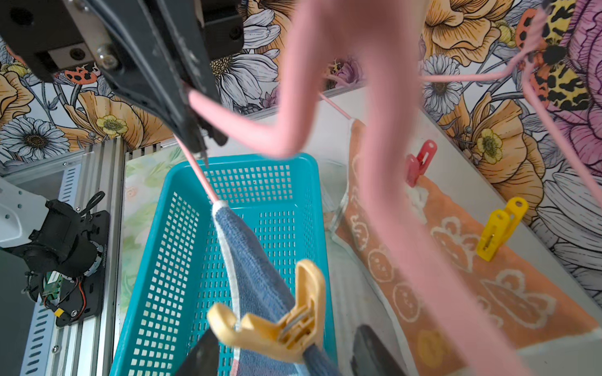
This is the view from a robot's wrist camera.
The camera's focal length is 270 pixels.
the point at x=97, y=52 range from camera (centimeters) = 10.6
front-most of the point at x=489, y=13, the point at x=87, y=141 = point at x=489, y=13
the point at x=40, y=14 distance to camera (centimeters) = 9.6
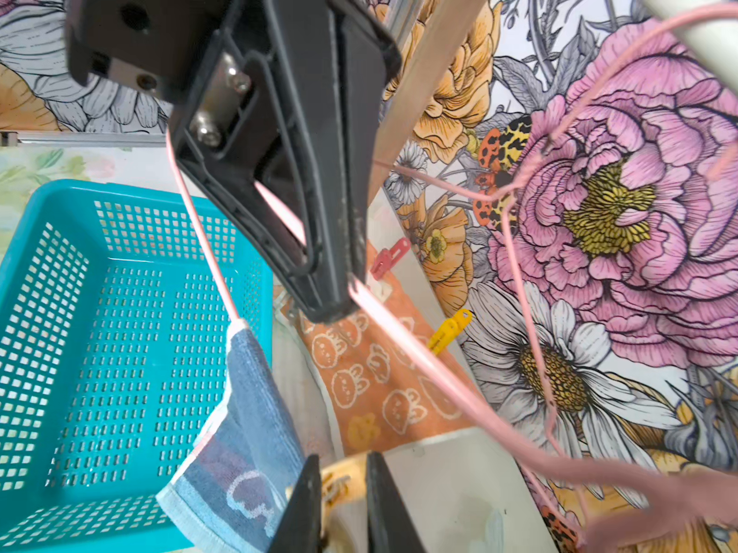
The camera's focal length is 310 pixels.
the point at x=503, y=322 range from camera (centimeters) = 53.5
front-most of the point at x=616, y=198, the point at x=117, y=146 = point at x=616, y=198
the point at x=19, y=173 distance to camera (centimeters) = 40.9
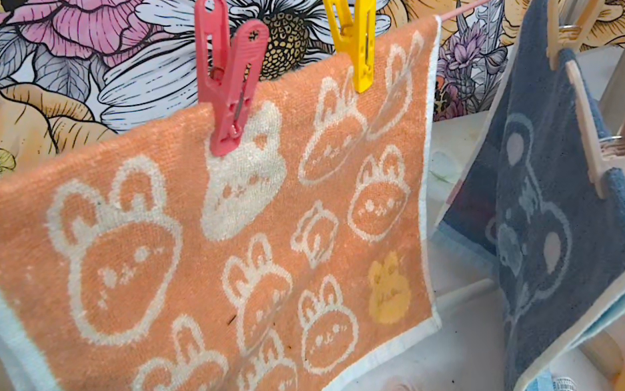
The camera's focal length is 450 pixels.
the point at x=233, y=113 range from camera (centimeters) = 17.5
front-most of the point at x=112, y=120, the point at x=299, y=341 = point at x=299, y=341
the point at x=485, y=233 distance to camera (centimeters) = 44.7
